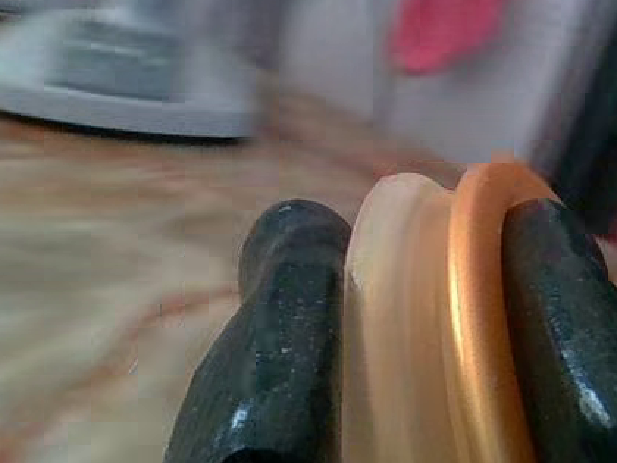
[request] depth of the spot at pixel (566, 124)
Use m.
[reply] Looks like 0.740 m.
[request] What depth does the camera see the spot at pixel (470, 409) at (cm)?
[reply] 6.5 cm from the camera.
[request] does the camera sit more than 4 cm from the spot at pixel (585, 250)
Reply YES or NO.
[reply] YES
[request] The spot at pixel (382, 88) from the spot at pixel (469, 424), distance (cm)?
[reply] They're about 80.2 cm apart.
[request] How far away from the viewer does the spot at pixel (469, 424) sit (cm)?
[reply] 6.5 cm.
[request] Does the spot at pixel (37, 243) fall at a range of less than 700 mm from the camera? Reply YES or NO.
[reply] YES
